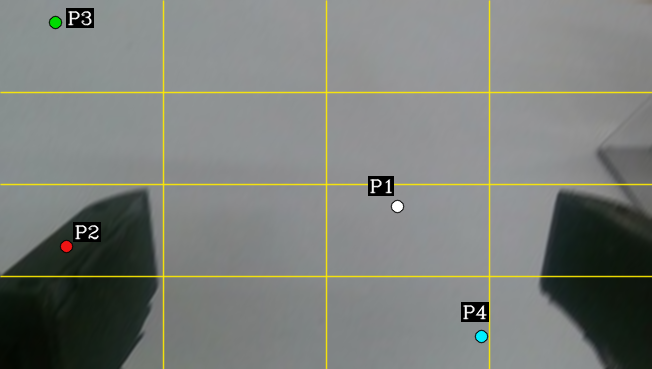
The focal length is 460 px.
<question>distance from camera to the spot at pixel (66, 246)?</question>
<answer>roughly 70 mm</answer>
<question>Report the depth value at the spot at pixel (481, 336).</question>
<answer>roughly 176 mm</answer>
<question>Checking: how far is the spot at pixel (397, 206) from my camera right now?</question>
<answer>roughly 207 mm</answer>
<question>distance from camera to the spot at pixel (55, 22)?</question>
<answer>roughly 227 mm</answer>
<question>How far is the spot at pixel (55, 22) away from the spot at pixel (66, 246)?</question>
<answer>roughly 207 mm</answer>
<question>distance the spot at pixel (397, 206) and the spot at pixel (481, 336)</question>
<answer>roughly 64 mm</answer>
